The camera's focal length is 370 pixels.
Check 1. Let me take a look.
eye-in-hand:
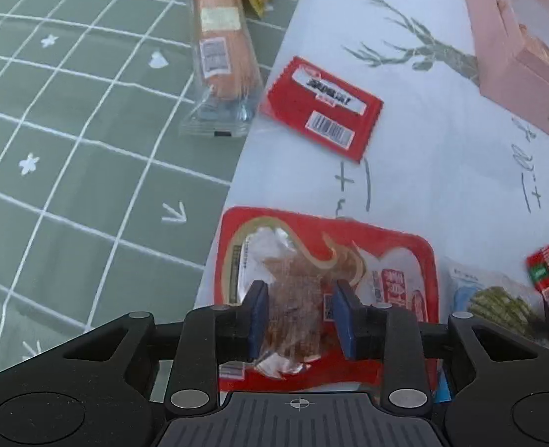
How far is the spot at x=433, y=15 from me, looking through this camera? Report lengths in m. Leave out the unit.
0.316
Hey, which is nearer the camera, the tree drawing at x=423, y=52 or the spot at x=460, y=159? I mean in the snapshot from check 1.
spot at x=460, y=159
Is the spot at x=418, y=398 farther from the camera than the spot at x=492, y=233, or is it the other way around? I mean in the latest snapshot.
spot at x=492, y=233
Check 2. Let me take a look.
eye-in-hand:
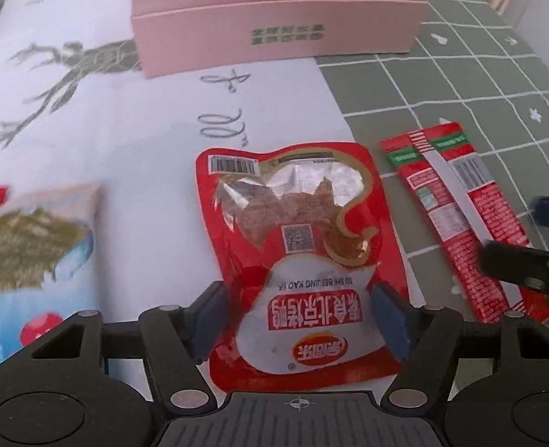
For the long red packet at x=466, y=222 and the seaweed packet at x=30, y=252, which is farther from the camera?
long red packet
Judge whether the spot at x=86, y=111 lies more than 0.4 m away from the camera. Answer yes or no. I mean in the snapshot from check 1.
no
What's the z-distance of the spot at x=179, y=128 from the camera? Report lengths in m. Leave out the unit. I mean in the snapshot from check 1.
0.212
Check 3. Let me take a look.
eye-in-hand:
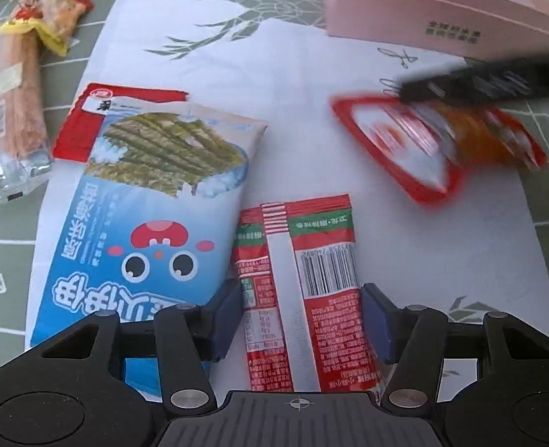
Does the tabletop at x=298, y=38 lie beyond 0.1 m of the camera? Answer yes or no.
yes
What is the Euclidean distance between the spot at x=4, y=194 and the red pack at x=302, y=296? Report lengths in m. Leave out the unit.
0.170
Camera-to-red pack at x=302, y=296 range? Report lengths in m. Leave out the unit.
0.161
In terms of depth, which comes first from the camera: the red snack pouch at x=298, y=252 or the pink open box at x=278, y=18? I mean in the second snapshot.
red snack pouch
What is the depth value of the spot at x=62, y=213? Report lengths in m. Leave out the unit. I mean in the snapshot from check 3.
0.181
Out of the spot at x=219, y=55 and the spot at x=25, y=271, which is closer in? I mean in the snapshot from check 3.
spot at x=25, y=271
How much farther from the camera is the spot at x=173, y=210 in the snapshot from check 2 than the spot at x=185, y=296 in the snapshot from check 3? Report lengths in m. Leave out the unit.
0.035
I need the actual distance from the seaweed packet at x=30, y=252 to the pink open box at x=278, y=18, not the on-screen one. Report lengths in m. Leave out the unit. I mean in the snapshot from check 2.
0.194
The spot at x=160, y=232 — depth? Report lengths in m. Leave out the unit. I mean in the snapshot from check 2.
0.183
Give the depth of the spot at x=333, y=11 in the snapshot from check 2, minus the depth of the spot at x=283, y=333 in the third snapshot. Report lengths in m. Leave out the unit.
0.052
